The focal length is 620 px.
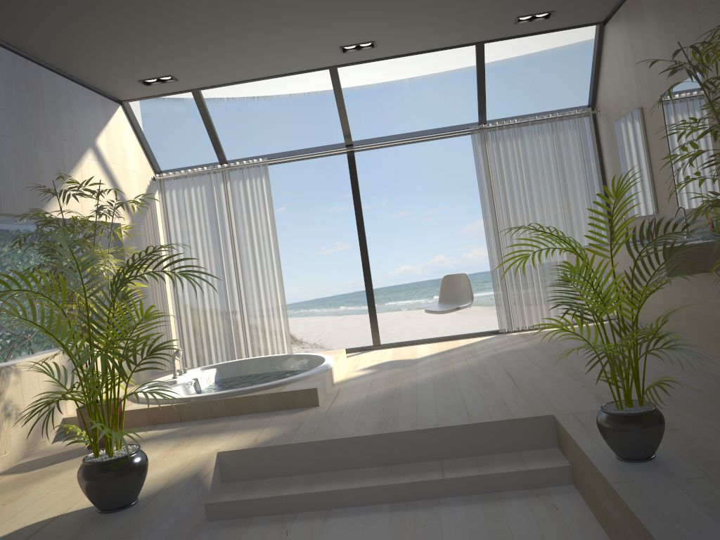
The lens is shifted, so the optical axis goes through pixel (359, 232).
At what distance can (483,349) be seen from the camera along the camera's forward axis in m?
5.50

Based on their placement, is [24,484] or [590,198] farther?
[590,198]

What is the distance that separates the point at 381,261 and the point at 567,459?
13.6 metres

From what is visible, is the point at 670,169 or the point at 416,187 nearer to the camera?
the point at 670,169

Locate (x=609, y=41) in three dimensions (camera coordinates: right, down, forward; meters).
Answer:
(2.22, -1.70, 5.55)

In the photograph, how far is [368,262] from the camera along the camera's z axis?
21.0 feet

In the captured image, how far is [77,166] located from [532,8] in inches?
153

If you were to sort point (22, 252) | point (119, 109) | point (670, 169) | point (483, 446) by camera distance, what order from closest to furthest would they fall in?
1. point (483, 446)
2. point (22, 252)
3. point (670, 169)
4. point (119, 109)

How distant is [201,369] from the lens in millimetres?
5679

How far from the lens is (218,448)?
352 cm

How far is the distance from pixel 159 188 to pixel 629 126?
4570 mm

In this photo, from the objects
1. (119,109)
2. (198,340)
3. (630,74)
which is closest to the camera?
(630,74)

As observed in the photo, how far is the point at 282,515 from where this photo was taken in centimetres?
311

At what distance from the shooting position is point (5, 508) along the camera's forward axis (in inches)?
118

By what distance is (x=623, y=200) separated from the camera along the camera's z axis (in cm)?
576

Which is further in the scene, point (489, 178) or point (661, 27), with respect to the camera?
point (489, 178)

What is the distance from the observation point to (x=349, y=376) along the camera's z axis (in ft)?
16.8

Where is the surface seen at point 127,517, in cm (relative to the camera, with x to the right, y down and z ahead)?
(-99, 121, 265)

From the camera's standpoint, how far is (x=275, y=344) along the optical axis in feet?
20.9

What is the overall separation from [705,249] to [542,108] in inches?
511

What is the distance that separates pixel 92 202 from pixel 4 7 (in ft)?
5.91

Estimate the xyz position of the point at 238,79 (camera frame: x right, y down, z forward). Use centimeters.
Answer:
(-114, -143, 580)

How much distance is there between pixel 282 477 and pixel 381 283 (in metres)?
13.2
